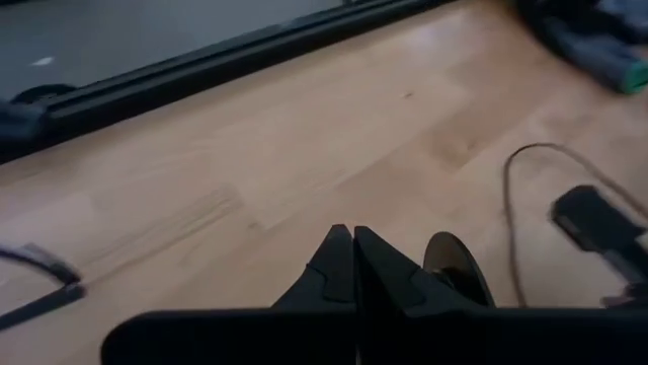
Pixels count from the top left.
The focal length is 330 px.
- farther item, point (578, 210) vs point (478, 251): point (478, 251)
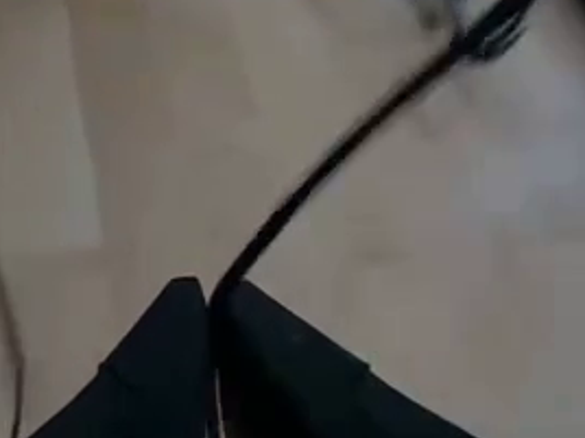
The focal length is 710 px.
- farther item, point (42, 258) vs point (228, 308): point (42, 258)
